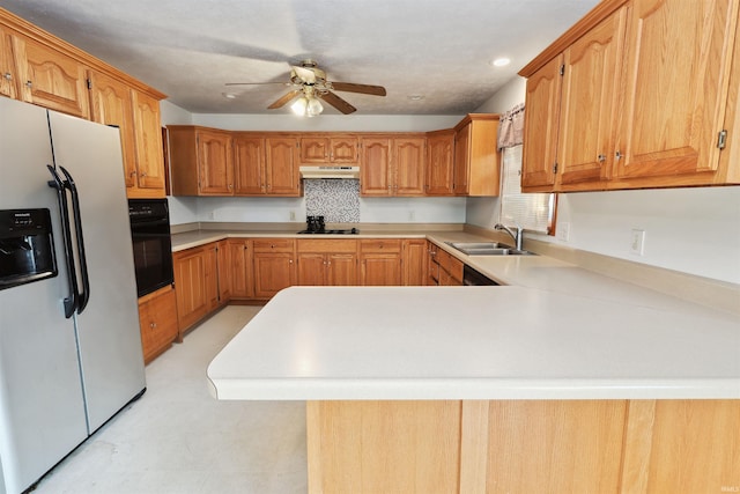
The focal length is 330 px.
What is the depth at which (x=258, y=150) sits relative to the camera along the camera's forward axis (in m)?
4.02

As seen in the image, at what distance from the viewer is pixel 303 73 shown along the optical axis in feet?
8.16

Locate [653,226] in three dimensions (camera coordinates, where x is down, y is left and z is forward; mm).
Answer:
(-93, -1263, 1481)

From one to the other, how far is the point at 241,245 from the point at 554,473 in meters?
3.70

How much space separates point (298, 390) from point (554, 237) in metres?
2.17

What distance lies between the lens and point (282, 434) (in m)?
1.83

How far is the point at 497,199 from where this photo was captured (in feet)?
10.7

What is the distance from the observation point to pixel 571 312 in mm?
1109

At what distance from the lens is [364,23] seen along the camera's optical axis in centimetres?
201

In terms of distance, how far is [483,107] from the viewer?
3666 millimetres

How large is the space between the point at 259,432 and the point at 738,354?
198 cm

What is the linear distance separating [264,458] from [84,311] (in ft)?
3.80

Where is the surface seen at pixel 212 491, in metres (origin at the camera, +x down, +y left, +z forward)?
(1.07, 0.69, 1.47)

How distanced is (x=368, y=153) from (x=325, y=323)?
132 inches

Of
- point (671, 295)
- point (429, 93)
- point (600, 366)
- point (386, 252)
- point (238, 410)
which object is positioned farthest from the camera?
point (386, 252)

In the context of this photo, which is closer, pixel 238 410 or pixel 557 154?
pixel 557 154

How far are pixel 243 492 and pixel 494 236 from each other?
2.82m

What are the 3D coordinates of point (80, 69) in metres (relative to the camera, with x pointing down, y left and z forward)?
(-1.05, 1.72, 1.97)

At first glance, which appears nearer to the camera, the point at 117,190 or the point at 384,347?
the point at 384,347

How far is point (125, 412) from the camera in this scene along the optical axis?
1.99 m

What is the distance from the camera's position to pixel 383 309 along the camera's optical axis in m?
1.14

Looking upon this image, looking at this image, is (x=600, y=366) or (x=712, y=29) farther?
(x=712, y=29)

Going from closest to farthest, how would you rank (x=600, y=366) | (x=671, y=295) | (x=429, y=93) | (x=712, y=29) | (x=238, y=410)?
(x=600, y=366) → (x=712, y=29) → (x=671, y=295) → (x=238, y=410) → (x=429, y=93)
